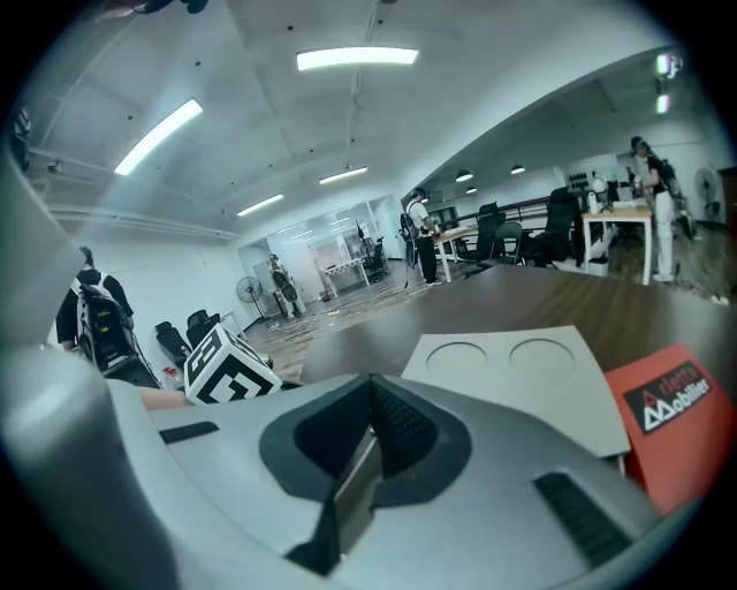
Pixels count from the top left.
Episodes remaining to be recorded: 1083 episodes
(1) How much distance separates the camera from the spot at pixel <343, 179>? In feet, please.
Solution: 14.4 feet
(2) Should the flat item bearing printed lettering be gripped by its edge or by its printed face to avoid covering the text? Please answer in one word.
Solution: Edge
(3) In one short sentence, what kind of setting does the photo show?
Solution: The photo shows a large indoor workspace with white walls and long ceiling lights.
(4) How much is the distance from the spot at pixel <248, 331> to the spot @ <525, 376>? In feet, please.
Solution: 17.2 feet
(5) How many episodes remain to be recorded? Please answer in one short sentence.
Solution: There are 1083 episodes remaining to be recorded.
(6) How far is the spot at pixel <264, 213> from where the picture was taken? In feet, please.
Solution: 14.1 feet
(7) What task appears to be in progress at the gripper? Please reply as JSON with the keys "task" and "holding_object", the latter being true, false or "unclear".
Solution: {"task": "manipulating items on a table with a gripper", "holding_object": "unclear"}
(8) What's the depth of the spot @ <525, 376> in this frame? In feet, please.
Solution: 0.5 feet
